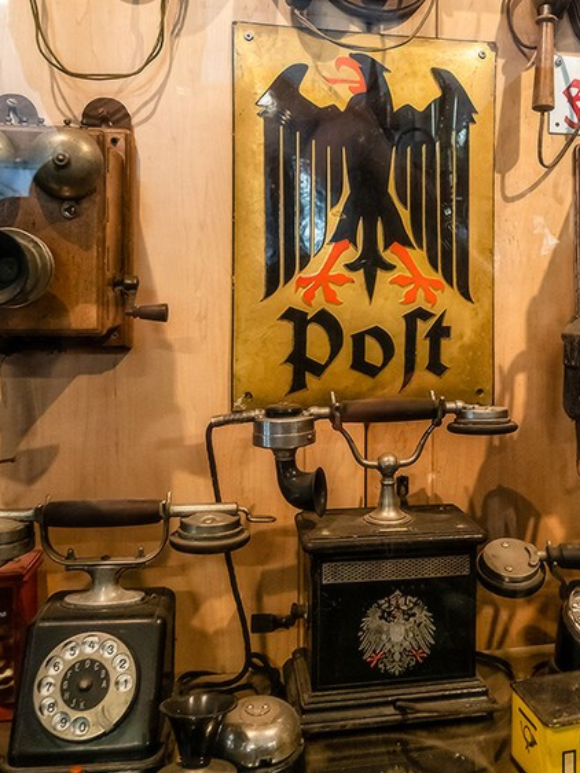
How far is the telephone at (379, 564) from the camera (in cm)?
66.8
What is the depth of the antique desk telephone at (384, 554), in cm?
66.8
